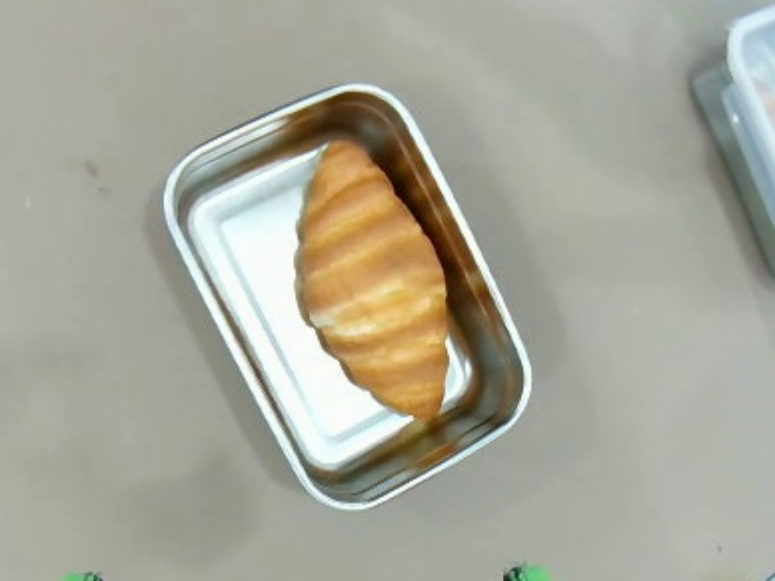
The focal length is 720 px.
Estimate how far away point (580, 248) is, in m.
0.40
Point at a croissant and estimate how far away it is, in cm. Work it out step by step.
Position in the image: (372, 280)
Endpoints: (372, 162), (372, 394)
Size in pixels = 394 − 162 = 232 px
Physical size ≈ 11.5 cm
Distance from the camera = focal length × physical size ÷ size in pixels = 720 × 11.5 ÷ 232 = 35.7 cm
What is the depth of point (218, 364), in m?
0.37
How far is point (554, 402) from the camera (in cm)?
40.1
